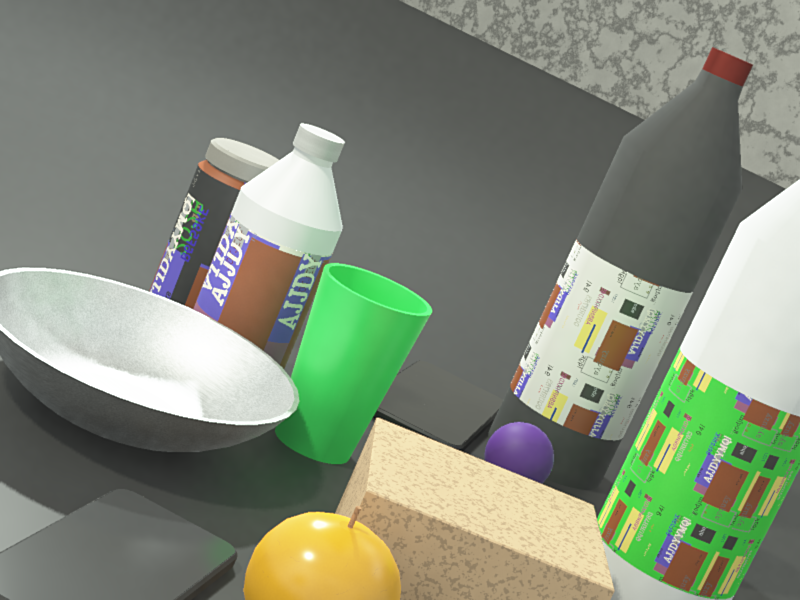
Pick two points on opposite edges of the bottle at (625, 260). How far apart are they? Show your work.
Actual size ~ 8.5 cm
Edge pixels: (578, 238), (692, 291)
Apparent size = sqrt((692 - 578)**2 + (291 - 238)**2) = 126 px
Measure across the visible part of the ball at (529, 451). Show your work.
Actual size ~ 4.3 cm
Edge pixels: (491, 436), (553, 461)
Apparent size = sqrt((553 - 491)**2 + (461 - 436)**2) = 67 px
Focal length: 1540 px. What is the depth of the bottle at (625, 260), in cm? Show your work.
Depth = focal length * actual size / apparent size = 1540 * 8.5 / 126 = 103.9 cm
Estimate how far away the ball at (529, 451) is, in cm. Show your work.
Depth = focal length * actual size / apparent size = 1540 * 4.3 / 67 = 98.8 cm
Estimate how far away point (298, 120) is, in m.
2.05
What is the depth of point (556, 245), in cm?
194.8
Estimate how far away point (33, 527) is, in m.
0.70
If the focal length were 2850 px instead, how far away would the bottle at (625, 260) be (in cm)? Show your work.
Depth = focal length * actual size / apparent size = 2850 * 8.5 / 126 = 192.3 cm
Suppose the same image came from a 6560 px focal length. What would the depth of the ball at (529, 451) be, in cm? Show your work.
Depth = focal length * actual size / apparent size = 6560 * 4.3 / 67 = 421.0 cm
